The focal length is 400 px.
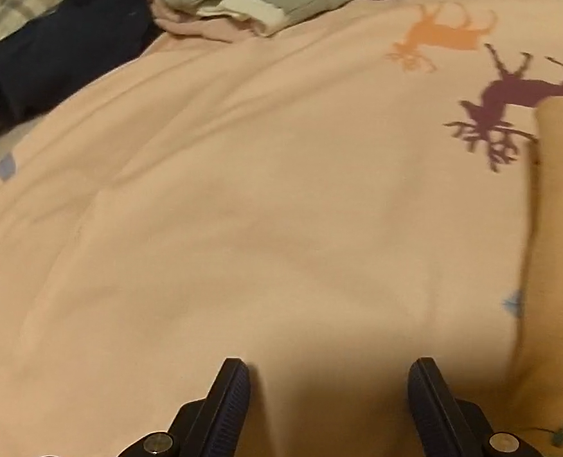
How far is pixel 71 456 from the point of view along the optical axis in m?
0.12

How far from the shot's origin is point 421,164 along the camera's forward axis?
156 millimetres

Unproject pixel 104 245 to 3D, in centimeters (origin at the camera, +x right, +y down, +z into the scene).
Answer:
(-8.7, 0.7, 18.2)

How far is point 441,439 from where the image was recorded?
2.89 inches

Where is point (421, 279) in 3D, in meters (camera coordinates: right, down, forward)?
(0.045, 0.016, 0.123)

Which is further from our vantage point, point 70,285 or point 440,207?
point 70,285

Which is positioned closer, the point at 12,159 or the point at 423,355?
the point at 423,355

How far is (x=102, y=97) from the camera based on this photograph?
312mm

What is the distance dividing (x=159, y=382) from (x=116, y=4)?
388 millimetres

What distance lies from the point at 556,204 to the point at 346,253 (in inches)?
2.93

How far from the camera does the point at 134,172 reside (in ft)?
0.70

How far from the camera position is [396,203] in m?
0.15

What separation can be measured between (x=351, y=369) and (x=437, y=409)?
3.4cm

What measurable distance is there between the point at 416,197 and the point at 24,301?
20.2 cm

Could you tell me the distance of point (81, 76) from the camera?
1.139ft

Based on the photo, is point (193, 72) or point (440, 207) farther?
point (193, 72)

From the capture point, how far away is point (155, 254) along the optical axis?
166 mm

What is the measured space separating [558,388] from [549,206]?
0.195 ft

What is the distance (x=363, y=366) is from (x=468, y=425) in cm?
4.0

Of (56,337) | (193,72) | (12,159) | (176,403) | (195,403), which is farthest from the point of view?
(12,159)

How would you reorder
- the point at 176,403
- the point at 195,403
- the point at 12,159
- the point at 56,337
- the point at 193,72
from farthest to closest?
the point at 12,159
the point at 193,72
the point at 56,337
the point at 176,403
the point at 195,403

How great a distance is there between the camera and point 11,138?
372mm

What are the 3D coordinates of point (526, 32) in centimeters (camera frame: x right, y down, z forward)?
(15.4, -13.5, 20.2)
